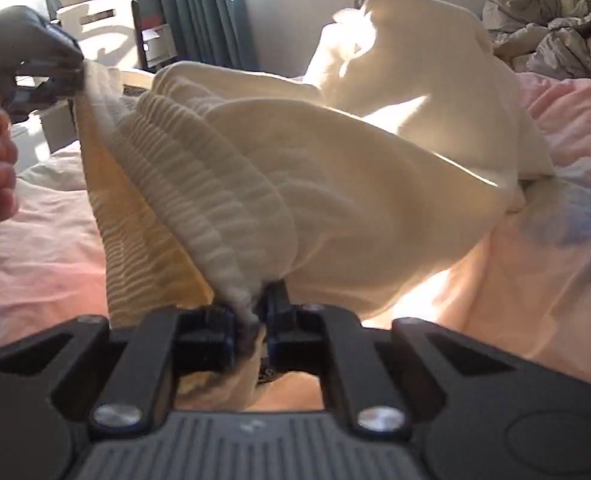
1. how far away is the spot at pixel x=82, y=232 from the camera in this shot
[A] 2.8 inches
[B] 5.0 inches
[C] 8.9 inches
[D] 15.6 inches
[D] 15.6 inches
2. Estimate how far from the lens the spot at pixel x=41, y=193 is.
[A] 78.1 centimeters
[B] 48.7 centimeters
[B] 48.7 centimeters
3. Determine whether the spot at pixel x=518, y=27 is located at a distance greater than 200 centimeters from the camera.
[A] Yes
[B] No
[B] No
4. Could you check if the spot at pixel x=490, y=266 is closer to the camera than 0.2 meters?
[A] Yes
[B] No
[B] No
